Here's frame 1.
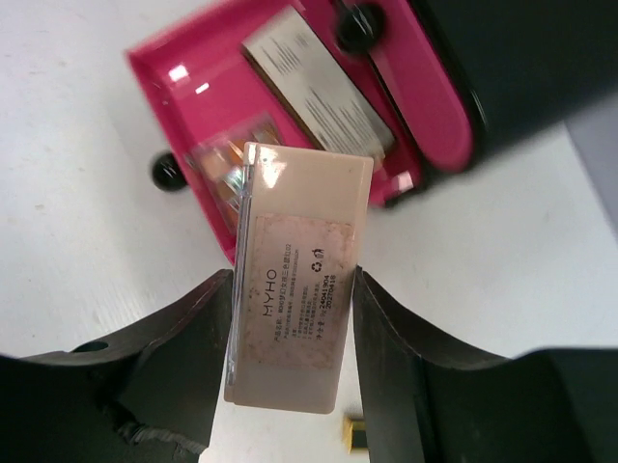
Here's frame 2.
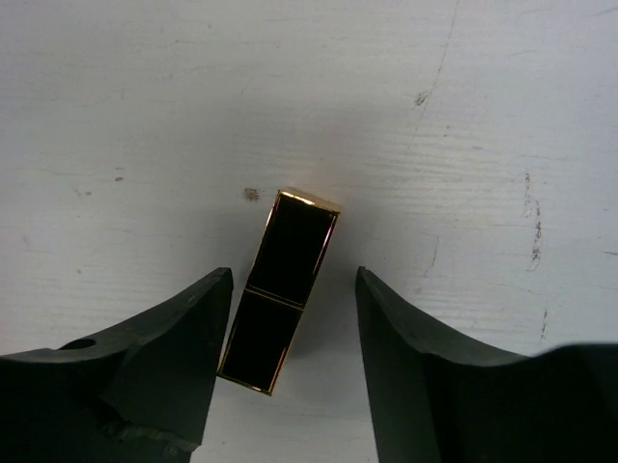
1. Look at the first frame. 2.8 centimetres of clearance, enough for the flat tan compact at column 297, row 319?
No
